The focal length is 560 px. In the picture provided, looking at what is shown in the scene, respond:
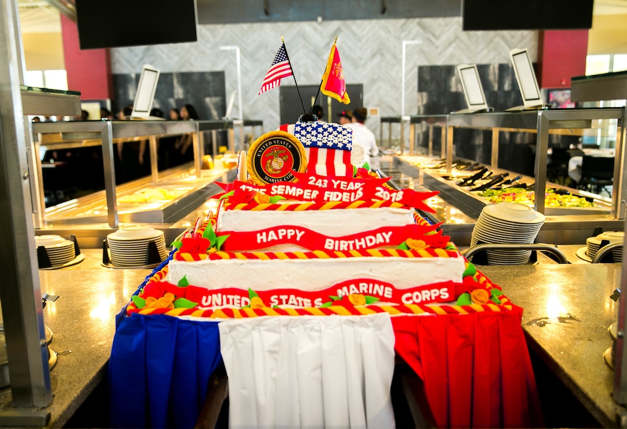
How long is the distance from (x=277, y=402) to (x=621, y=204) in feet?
9.26

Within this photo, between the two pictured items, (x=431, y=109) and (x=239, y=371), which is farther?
(x=431, y=109)

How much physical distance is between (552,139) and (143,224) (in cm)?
1132

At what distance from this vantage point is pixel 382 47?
12.1m

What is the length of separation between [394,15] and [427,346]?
11435 millimetres

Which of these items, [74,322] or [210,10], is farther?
[210,10]

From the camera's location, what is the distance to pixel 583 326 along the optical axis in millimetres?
1870

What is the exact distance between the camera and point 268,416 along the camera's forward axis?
5.30 feet

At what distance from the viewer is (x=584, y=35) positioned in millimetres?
12039

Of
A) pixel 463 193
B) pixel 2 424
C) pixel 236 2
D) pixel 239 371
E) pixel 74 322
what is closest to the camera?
pixel 2 424

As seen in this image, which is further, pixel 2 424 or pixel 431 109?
pixel 431 109

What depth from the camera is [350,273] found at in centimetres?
179

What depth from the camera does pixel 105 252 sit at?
9.75 ft

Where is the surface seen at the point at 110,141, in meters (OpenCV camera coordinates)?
(-1.17, -0.42, 3.21)

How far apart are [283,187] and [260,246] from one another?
1.03 ft

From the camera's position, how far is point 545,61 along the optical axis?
473 inches

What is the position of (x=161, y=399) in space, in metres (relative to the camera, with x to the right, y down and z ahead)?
(-0.45, 0.55, 1.64)

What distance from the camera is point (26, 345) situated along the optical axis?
1.35 m

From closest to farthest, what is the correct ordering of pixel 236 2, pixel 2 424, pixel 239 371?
pixel 2 424
pixel 239 371
pixel 236 2

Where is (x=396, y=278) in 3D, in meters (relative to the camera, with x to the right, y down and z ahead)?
(0.27, 0.21, 1.79)

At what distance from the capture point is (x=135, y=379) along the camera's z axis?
5.45 feet

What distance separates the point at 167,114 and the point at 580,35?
363 inches

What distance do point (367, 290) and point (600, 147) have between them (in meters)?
13.2
